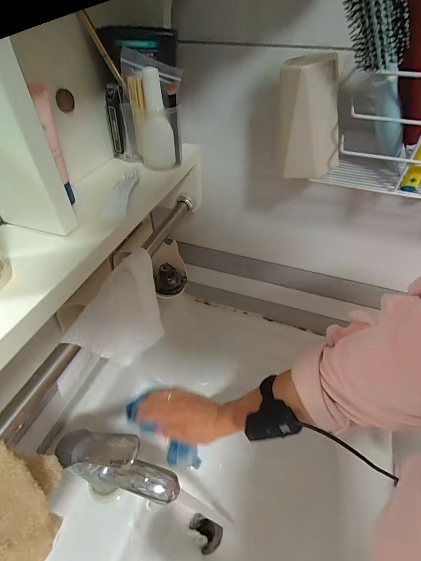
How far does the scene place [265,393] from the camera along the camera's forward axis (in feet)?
1.401

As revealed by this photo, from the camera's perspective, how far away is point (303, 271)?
51.1 cm

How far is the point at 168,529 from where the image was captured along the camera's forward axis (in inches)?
19.60

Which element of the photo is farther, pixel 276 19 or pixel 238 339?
pixel 238 339

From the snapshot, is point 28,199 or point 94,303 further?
point 94,303

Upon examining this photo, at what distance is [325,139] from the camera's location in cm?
30.9

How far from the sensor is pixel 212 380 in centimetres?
58.1

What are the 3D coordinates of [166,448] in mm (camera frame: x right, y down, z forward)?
(-75, 285, 493)

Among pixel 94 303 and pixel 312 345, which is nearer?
pixel 94 303

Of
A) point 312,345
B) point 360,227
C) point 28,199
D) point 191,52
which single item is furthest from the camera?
point 312,345

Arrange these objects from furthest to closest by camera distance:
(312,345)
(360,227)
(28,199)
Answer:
(312,345) > (360,227) > (28,199)

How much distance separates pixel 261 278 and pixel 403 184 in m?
0.282

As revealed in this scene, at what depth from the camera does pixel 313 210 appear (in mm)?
424

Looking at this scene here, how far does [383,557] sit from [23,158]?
1.810 feet

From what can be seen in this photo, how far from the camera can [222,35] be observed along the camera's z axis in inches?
12.50

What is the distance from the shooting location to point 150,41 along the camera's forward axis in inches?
11.34

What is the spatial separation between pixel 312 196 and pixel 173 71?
0.234m

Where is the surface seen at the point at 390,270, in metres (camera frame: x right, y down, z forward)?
(0.278, -0.015, 0.449)

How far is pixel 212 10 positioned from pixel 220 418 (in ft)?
1.710

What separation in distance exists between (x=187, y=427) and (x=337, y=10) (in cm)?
56.6

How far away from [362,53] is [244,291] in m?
0.410

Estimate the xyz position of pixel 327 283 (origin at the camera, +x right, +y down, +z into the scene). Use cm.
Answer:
(20.5, 0.6, 50.9)

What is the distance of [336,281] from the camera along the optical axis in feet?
1.638
